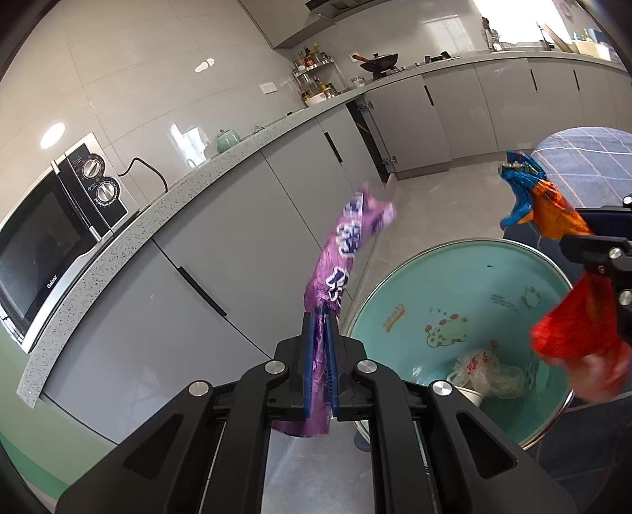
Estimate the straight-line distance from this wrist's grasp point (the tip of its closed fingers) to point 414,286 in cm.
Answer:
17.5

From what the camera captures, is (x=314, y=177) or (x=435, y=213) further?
(x=435, y=213)

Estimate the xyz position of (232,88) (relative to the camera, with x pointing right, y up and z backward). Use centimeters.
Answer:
(-53.7, 109.3, -121.0)

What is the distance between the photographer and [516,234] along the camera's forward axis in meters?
0.247

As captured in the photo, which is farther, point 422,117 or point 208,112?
point 422,117

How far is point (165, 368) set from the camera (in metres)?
0.379

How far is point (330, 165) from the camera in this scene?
0.934 meters

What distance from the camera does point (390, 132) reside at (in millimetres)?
1533

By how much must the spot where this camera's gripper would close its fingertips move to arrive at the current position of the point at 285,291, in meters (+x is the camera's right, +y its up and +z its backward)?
(-0.086, -0.055, -0.550)

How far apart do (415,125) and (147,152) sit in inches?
64.32

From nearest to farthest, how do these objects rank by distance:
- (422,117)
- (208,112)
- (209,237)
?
(209,237)
(208,112)
(422,117)

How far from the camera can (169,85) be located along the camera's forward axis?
34.28 inches

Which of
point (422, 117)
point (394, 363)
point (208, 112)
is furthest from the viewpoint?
point (422, 117)

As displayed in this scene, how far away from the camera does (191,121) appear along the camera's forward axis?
1007mm

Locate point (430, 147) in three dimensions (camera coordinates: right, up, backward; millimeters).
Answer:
(818, 809, -1484)

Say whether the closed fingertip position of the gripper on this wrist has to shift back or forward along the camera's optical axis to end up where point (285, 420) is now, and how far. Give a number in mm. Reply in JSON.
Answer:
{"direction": "back", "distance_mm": 66}

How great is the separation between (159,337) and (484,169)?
1930mm

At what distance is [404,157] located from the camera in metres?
1.629

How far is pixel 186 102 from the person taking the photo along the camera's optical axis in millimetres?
972

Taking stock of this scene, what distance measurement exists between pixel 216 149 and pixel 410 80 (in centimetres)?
130.1

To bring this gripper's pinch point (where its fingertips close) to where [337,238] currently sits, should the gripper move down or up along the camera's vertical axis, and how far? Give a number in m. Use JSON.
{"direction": "up", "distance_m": 0.047}

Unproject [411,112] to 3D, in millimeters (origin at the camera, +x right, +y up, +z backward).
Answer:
(653, 1013, -1359)

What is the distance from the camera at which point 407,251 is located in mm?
1157

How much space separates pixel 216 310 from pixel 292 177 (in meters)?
0.468

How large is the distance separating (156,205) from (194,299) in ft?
0.676

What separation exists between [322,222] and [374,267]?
459mm
